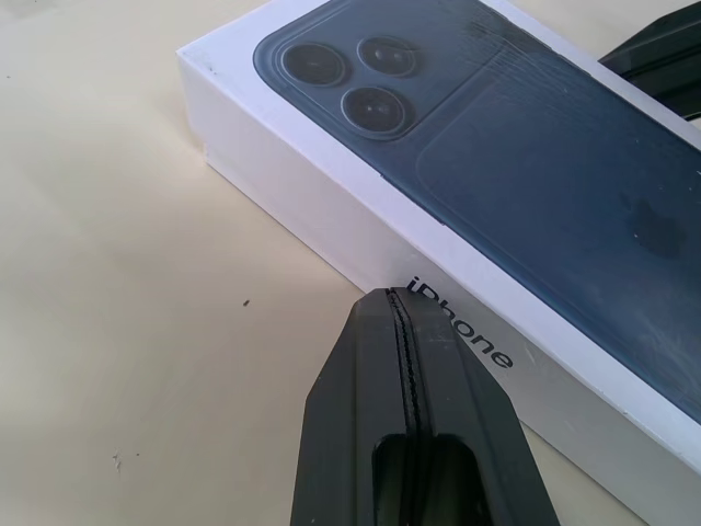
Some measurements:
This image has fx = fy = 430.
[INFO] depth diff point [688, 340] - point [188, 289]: -2.2 centimeters.
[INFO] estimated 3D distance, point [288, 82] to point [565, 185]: 6.8 centimeters.
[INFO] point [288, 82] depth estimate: 9.7 centimeters.
